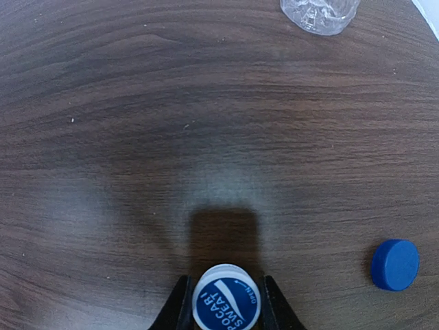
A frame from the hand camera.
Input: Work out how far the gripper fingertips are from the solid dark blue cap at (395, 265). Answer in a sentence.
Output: The separation between the fingertips and the solid dark blue cap at (395, 265) measures 9.1 cm.
